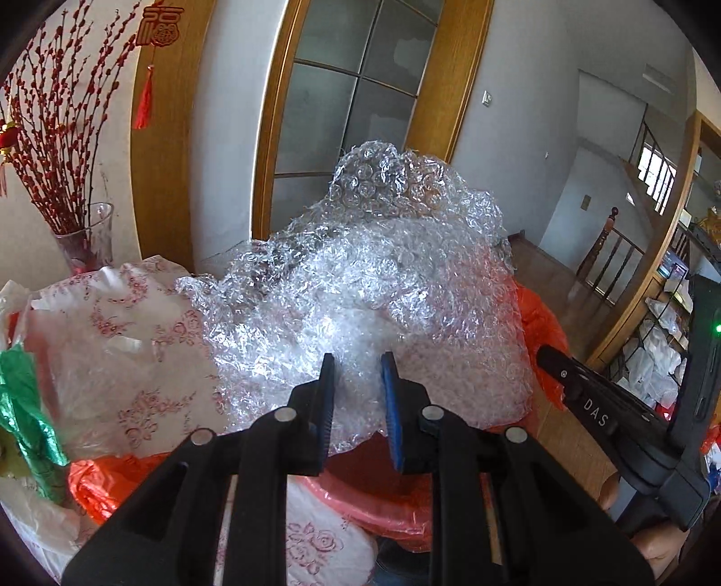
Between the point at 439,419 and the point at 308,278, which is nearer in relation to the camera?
the point at 439,419

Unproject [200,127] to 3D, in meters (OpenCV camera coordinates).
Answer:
(-0.397, -0.423, 0.522)

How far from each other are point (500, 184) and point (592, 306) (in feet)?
6.61

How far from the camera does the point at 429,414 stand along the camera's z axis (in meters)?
0.08

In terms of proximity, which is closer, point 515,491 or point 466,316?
point 515,491

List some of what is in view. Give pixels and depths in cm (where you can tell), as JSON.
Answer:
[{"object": "pale floral bag", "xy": [122, 334], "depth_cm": 19.9}, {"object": "table", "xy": [316, 548]}, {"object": "green bag", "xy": [27, 406]}, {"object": "red basket", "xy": [361, 501], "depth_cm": 13.9}, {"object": "orange bin liner", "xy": [541, 325], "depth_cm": 17.8}]

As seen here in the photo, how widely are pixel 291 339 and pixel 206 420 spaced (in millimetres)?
112

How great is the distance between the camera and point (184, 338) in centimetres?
22.2

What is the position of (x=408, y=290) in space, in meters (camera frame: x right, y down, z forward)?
(0.026, -0.002, 0.144)

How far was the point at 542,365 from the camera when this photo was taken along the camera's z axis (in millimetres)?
163

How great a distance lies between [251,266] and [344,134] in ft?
4.09

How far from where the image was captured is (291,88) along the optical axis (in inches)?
33.36

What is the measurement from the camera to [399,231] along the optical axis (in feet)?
0.49

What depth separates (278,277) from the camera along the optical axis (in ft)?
0.49

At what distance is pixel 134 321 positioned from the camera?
0.21 metres

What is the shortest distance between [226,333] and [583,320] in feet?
9.98

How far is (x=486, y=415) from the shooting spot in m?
0.13

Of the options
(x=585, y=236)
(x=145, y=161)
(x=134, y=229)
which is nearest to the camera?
(x=145, y=161)
